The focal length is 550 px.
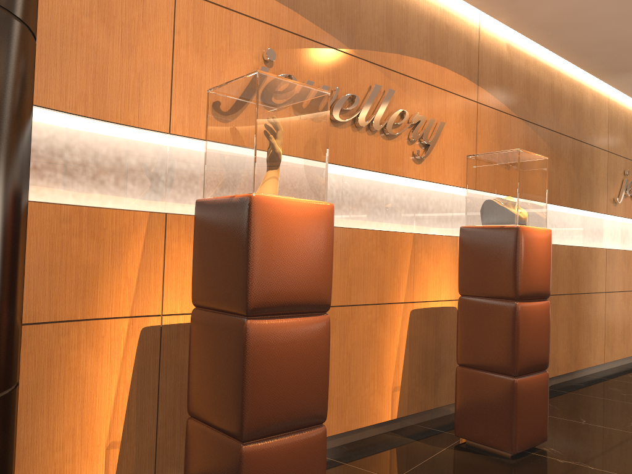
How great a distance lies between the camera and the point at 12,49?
1.21 meters

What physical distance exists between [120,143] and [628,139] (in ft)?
21.5

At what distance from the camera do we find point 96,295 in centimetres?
252

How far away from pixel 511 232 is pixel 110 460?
2.66 metres

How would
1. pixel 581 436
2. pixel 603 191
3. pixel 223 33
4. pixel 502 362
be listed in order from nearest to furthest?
pixel 223 33, pixel 502 362, pixel 581 436, pixel 603 191

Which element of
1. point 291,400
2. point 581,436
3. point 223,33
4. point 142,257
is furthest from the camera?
point 581,436

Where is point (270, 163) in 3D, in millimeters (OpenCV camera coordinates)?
(-186, -302, 2238)

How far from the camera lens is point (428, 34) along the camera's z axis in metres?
4.19

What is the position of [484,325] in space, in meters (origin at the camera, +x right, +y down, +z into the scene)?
(1.13, 0.59, 3.66)

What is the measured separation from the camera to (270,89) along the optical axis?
2.24 meters

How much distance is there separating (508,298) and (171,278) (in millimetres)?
2140

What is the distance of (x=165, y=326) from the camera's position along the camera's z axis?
2.76m

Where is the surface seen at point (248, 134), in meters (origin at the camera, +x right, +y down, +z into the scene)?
(-0.27, -0.42, 2.23)

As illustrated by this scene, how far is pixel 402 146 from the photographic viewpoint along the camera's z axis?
13.1 ft

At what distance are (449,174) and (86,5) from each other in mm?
2877

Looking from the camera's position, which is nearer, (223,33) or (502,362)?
(223,33)

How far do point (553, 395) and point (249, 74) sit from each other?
445 centimetres

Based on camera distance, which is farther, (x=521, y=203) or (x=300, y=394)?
(x=521, y=203)

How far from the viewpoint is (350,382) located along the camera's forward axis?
3.63 meters

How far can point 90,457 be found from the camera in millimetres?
2500

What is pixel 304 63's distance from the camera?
3371 mm

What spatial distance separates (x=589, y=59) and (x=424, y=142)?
103 inches

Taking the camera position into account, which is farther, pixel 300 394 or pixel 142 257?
pixel 142 257
